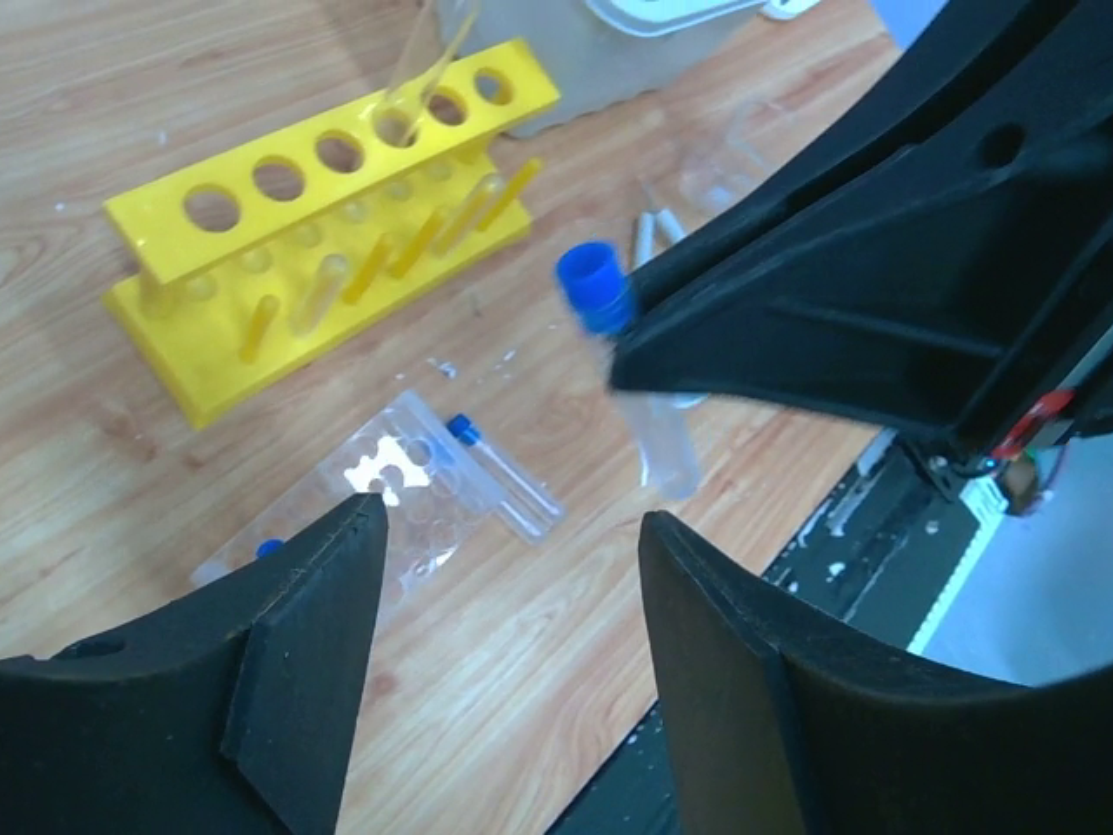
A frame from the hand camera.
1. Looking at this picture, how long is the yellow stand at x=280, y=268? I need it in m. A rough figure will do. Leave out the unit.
0.24
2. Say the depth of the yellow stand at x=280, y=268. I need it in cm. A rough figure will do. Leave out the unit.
38
